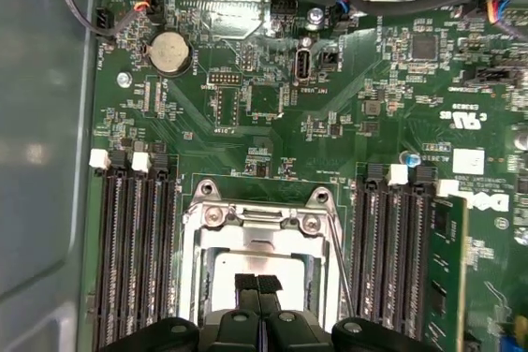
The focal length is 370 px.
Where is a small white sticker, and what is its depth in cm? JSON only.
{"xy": [469, 160], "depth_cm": 17.1}
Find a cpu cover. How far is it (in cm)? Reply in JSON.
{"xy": [252, 228], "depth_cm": 17.4}
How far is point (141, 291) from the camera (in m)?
0.184
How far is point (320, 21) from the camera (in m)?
0.181
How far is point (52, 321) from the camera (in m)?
0.175
